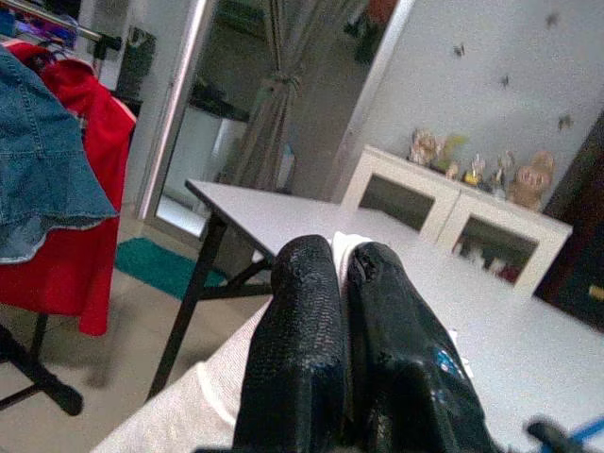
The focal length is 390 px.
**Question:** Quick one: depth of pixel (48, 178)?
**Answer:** 26.1 inches.

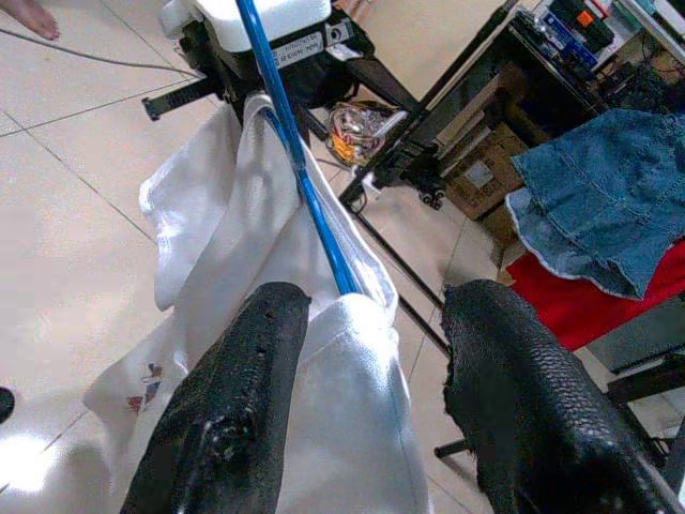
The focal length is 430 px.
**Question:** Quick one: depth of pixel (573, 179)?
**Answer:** 39.7 inches.

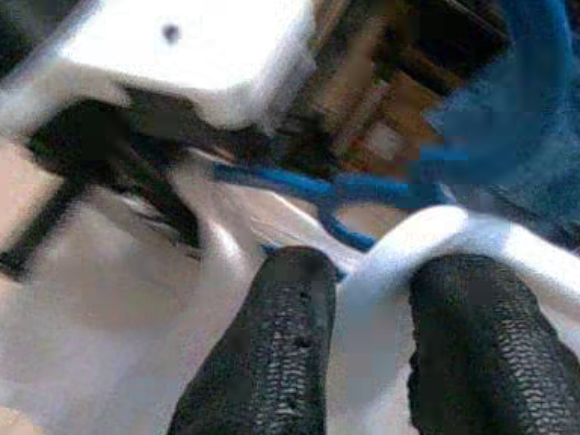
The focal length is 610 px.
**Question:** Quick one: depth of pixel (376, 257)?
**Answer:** 3.5 inches.

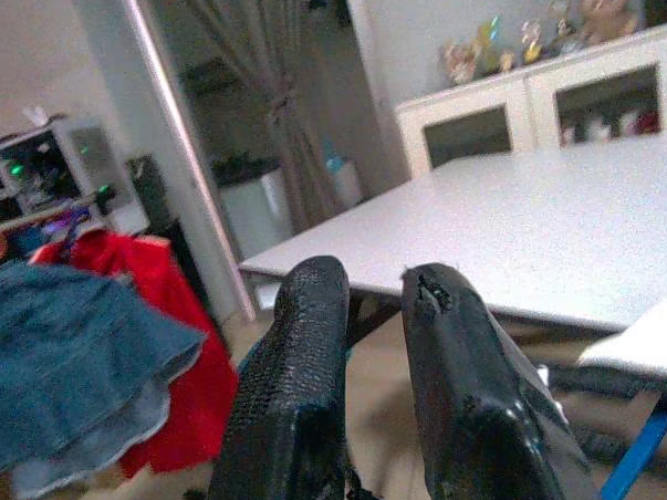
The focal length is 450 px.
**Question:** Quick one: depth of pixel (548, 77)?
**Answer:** 48.7 inches.

